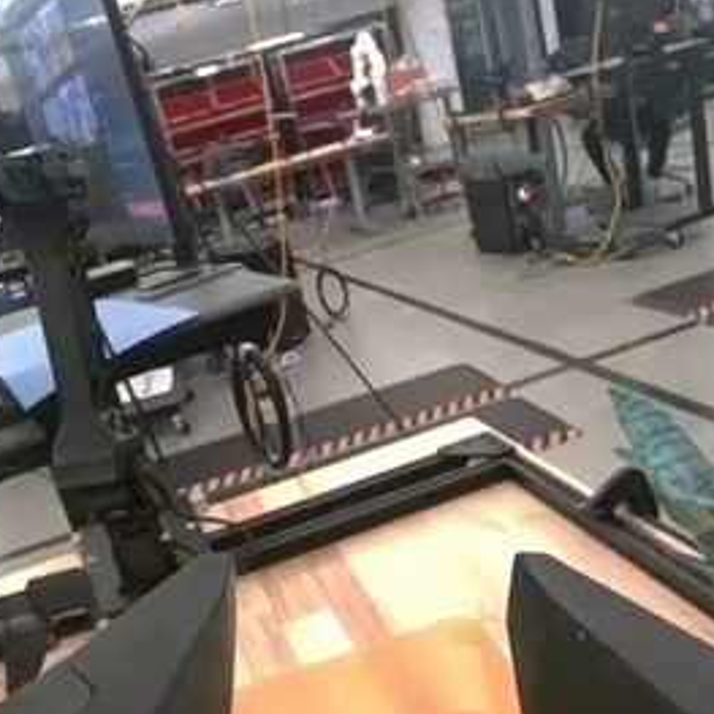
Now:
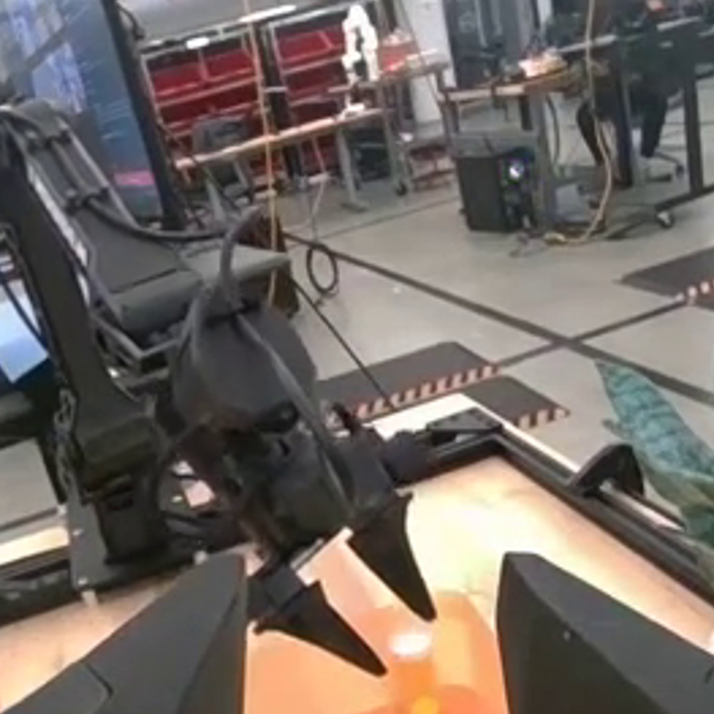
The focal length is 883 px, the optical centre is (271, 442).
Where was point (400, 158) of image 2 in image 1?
[408, 182]
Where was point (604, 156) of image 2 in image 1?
[612, 176]
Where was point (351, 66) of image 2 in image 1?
[359, 92]
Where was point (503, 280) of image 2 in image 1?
[513, 302]
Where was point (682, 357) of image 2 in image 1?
[695, 376]
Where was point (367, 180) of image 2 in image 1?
[377, 204]
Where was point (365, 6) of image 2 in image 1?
[372, 33]
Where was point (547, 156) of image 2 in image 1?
[555, 177]
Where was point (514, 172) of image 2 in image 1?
[523, 194]
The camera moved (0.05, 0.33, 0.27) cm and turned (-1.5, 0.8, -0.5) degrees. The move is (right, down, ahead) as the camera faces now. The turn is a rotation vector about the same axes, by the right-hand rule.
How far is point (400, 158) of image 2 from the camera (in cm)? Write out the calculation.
Match in image 1: (408, 182)
Lens distortion: small
With the camera's turn undone = (408, 182) rotated by (1.5, -0.8, 0.5) degrees = (399, 158)
Shift in x = 399 - 400 = -1 px, too small to triangulate
Depth ≈ 616.4 cm
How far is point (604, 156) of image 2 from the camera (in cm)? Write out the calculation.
Match in image 1: (612, 176)
Lens distortion: small
With the camera's turn undone = (612, 176) rotated by (1.5, -0.8, 0.5) degrees = (603, 155)
Shift in x = 603 - 604 = -1 px, too small to triangulate
Depth ≈ 529.3 cm
